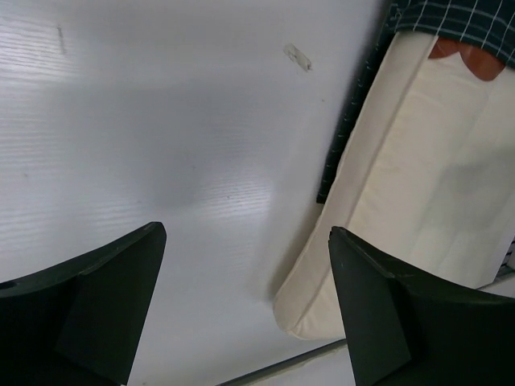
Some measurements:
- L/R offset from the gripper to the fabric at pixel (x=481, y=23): Right by 16.7 centimeters.
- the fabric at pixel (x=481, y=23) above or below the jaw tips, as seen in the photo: Above.
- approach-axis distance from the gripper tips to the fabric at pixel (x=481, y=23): 15.1 centimeters.
